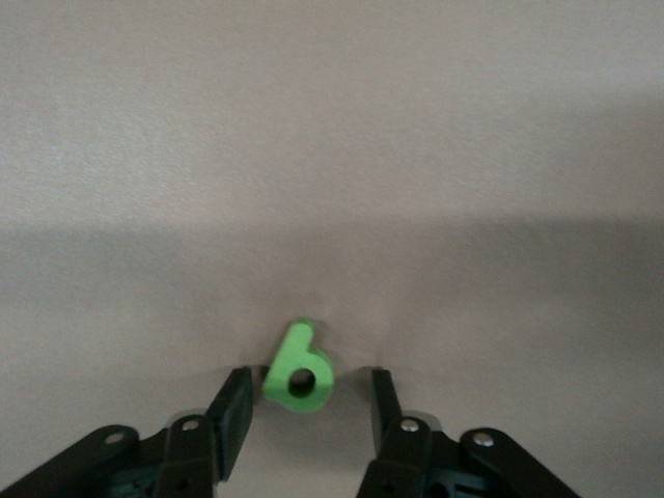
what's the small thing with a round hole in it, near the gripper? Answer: it's a green letter or number that looks like a b or a 6.
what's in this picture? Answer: a small green character shaped like a b or a 6 sits on a plain greyish surface between two black gripper fingers.
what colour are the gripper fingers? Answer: black
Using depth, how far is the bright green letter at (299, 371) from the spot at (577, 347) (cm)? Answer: 10.9 cm
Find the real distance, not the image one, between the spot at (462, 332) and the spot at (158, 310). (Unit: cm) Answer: 11.7 cm
